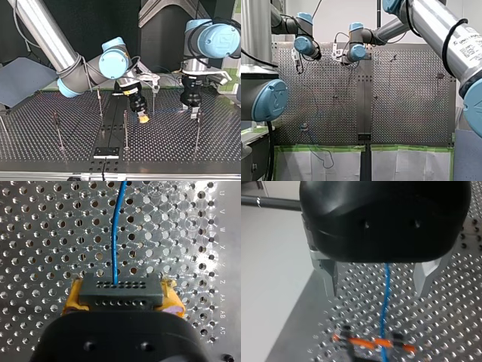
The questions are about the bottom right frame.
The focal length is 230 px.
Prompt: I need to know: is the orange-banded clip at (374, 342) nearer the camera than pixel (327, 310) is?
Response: yes

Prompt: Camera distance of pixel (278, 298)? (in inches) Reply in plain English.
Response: Pixel (278, 298) is at a depth of 50 inches.

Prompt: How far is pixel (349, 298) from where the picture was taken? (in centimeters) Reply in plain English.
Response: Pixel (349, 298) lies at roughly 33 centimeters from the camera.

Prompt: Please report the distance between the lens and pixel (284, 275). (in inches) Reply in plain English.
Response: From where the picture was taken, pixel (284, 275) is about 54 inches away.

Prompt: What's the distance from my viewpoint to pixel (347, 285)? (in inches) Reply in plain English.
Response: Pixel (347, 285) appears at a camera distance of 14 inches.

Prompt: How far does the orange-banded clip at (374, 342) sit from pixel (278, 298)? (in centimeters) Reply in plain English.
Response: Between pixel (278, 298) and the orange-banded clip at (374, 342), the distance is 109 centimeters.

